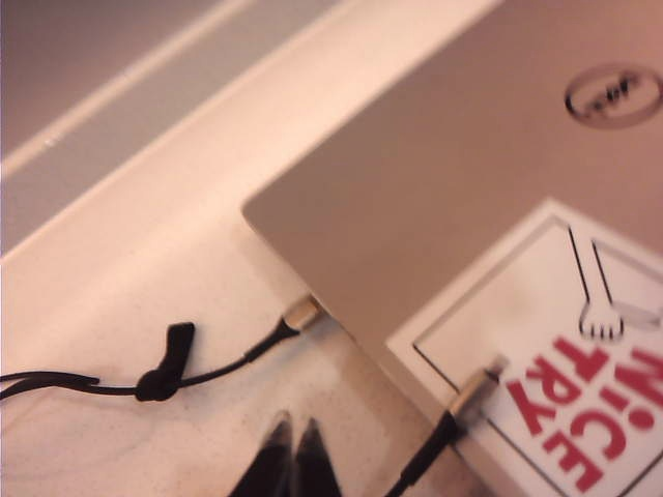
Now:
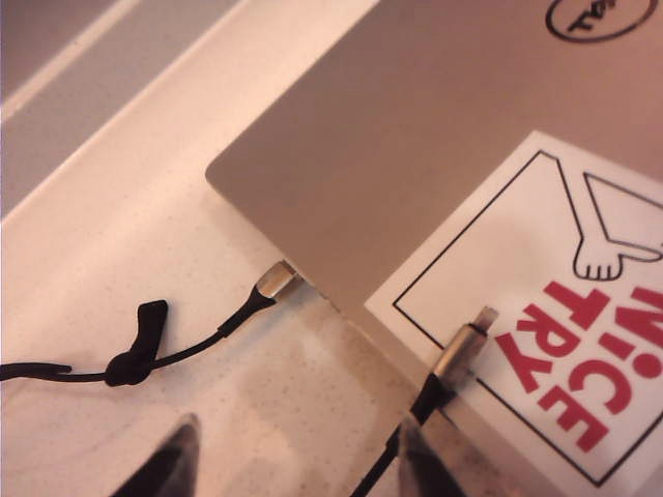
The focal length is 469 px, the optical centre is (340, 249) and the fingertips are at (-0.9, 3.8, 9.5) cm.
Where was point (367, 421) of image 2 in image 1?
[380, 452]
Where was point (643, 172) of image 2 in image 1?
[646, 245]
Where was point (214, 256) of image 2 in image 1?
[242, 285]
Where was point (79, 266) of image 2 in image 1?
[110, 283]
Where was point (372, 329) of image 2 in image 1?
[392, 367]
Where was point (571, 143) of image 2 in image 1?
[581, 211]
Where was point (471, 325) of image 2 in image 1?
[486, 372]
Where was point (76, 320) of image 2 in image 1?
[104, 335]
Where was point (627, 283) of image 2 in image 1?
[626, 343]
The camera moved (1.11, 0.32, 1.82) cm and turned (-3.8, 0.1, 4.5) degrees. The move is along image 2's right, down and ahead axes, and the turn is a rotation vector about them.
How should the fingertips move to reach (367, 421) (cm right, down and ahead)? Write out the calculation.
In image 1: (380, 452)
Lens distortion: small
Corrected for the turn = (380, 452) rotated by (3.8, -0.1, -4.5) degrees = (392, 412)
Shift in x = 392 - 367 = 25 px
Pixels from centre = 392 - 340 = 52 px
Depth = (focal length * move right - pixels from centre * move ahead) / shift = (469 * 1.11 - 52 * 1.82) / 25 = (520.59 - 94.64) / 25 = 425.95 / 25 = 17.0 cm
Right of the camera = (x - centre x) * depth / focal length = (367 - 340) * 17.0 / 469 = 1.0 cm
Down from the camera = (y - centre y) * depth / focal length = (421 - 249) * 17.0 / 469 = 6.2 cm
From the fingertips = (right, down, depth) - fingertips = (1.0, 6.2, 17.0) - (-0.9, 3.8, 9.5) = (1.9, 2.4, 7.5) cm
Between the fingers? no
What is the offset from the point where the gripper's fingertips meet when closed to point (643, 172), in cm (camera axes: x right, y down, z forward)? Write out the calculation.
In image 1: (646, 245)
Lens distortion: small
Corrected for the turn = (646, 245) rotated by (3.8, -0.1, -4.5) degrees = (644, 190)
Shift in y = 190 - 172 = 18 px
Pixels from centre = 190 - 249 = -59 px
Depth = (focal length * move down - pixels from centre * move ahead) / shift = (469 * 0.32 - (-59) * 1.82) / 18 = (150.08 - (-107.38)) / 18 = 257.46 / 18 = 14.3 cm
Right of the camera = (x - centre x) * depth / focal length = (643 - 340) * 14.3 / 469 = 9.2 cm
Down from the camera = (y - centre y) * depth / focal length = (172 - 249) * 14.3 / 469 = -2.3 cm
From the fingertips = (right, down, depth) - fingertips = (9.2, -2.3, 14.3) - (-0.9, 3.8, 9.5) = (10.1, -6.1, 4.8) cm
Between the fingers? no
